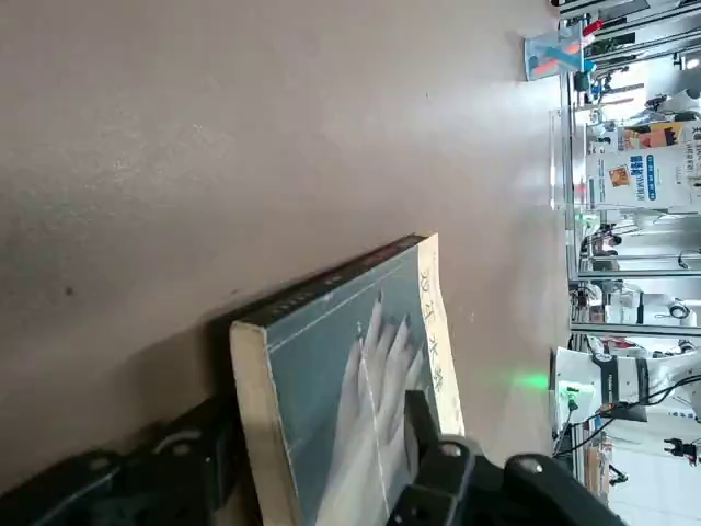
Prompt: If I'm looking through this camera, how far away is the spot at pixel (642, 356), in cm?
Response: roughly 102.6cm

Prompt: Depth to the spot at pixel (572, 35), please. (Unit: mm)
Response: roughly 772mm

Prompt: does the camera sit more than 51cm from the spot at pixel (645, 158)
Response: yes

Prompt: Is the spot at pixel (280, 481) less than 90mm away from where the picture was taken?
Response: no

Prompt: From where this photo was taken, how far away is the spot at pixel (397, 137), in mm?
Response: roughly 287mm

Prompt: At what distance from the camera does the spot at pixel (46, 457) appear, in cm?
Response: roughly 10.3cm

